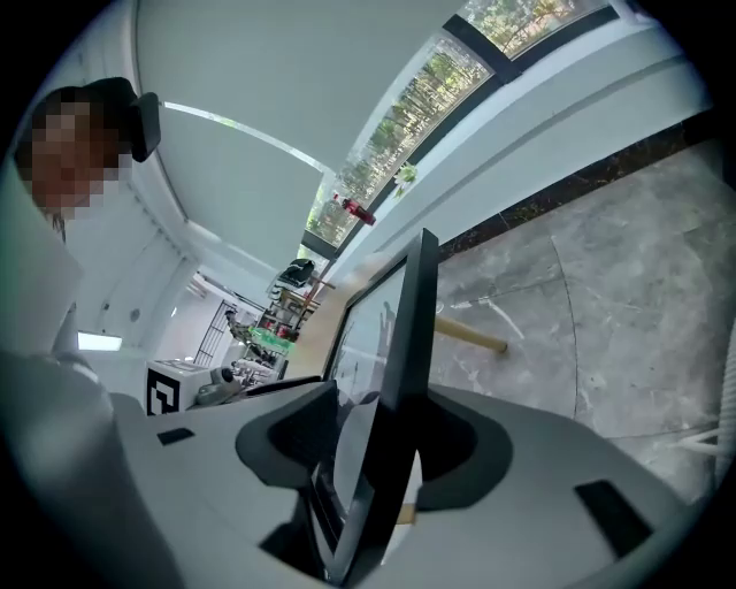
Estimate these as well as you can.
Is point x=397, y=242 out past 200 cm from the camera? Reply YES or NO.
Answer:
NO
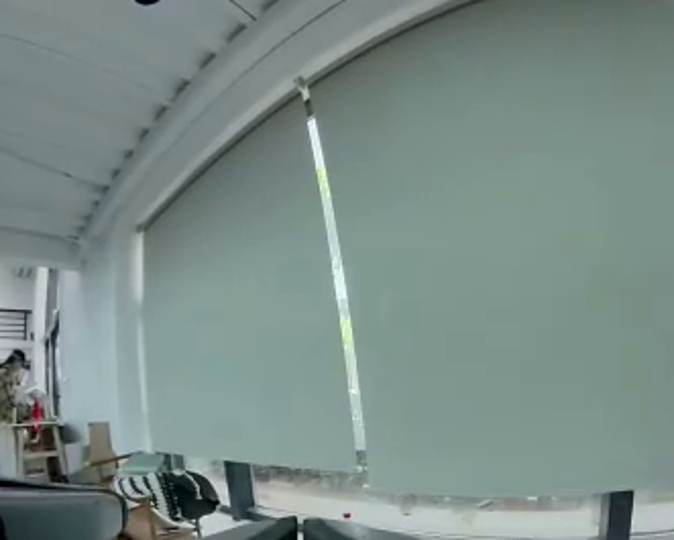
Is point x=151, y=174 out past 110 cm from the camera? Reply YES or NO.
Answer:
YES
